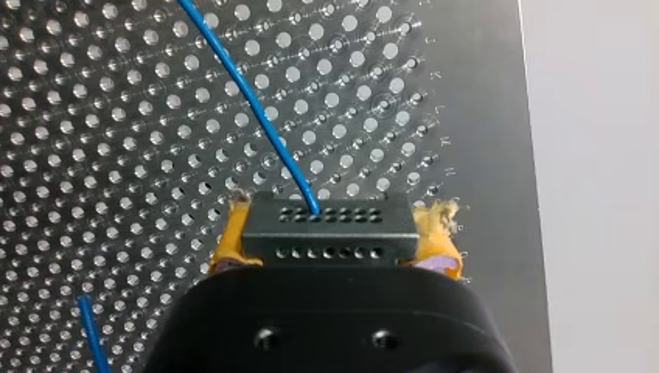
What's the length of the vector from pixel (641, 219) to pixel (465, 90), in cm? approximately 14.4 centimeters
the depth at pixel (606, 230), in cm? approximately 30.4 centimeters
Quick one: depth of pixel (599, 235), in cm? approximately 30.5 centimeters
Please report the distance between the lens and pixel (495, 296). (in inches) approximately 12.7 inches
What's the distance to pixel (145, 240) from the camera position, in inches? approximately 13.5 inches
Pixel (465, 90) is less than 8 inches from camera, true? no
